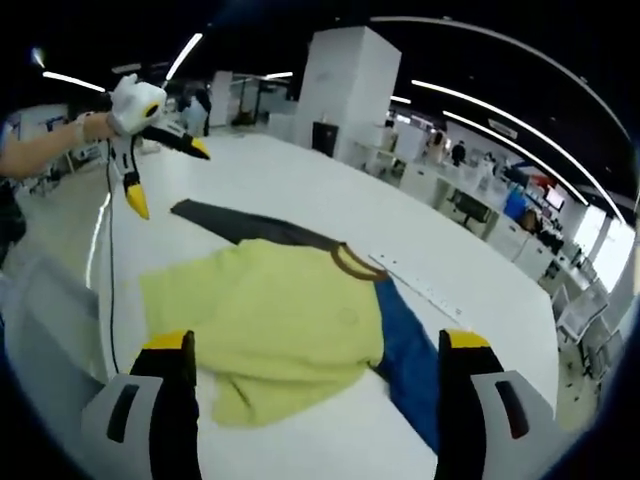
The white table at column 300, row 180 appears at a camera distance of 826 mm.
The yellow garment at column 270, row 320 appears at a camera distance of 300 mm.
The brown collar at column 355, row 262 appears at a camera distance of 456 mm.
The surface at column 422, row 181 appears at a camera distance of 2051 mm.
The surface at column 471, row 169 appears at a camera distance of 1643 mm.
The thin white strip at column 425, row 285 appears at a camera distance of 435 mm.
